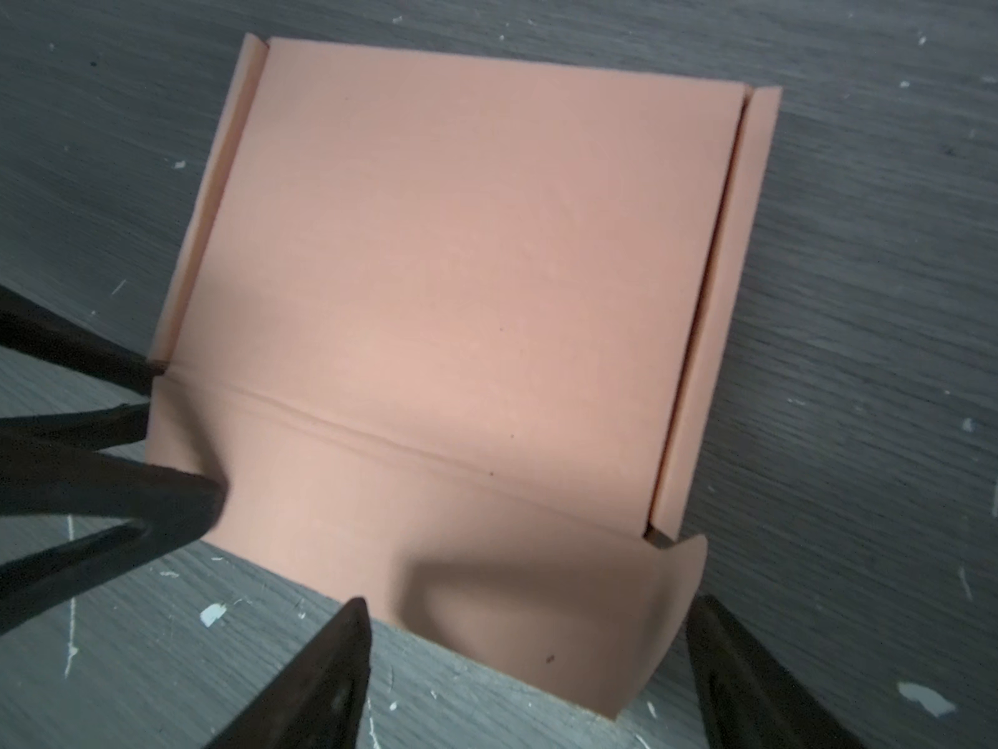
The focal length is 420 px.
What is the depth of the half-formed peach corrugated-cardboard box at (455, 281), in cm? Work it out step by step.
True size ≈ 14.0 cm
Endpoints: (401, 626), (491, 59)
Apparent size = √((491 - 401)² + (626 - 59)²) = 574 px
Distance = focal length · true size / apparent size = 420 · 14.0 / 574 = 10.2 cm
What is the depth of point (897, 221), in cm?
12.5
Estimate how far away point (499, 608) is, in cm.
9.7
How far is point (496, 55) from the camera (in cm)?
16.0
